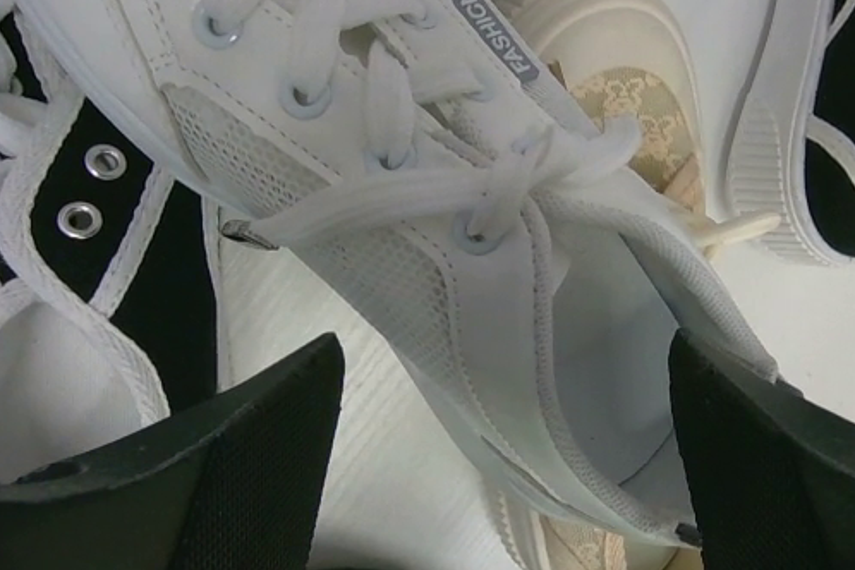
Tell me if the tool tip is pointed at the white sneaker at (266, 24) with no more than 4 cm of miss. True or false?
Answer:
false
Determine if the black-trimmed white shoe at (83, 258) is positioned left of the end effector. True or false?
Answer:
true
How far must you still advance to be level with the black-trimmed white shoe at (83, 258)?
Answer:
0.7 in
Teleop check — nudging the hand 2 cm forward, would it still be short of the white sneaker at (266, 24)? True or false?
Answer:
true
